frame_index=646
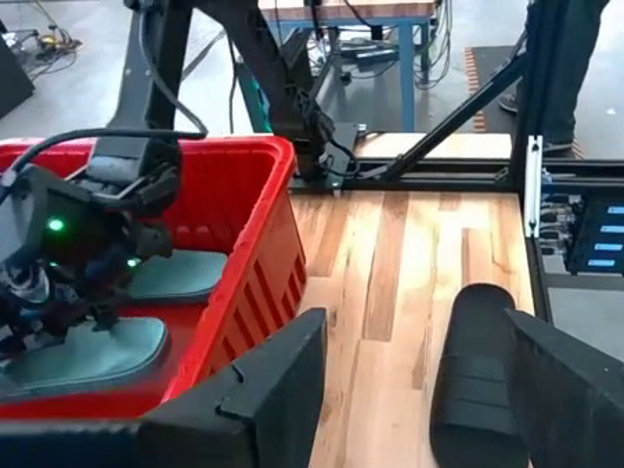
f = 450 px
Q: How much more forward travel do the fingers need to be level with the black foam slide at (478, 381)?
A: About 0.292 meters
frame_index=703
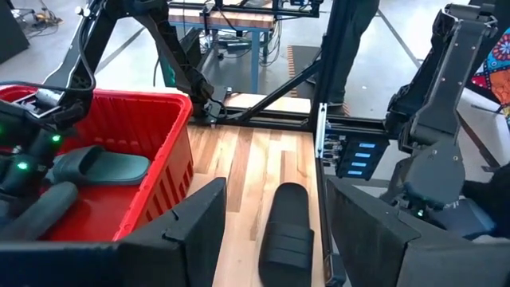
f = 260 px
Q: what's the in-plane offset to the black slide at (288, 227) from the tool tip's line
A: Right: 0.048 meters, down: 0.262 meters
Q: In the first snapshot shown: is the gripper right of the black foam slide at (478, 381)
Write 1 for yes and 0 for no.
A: 0
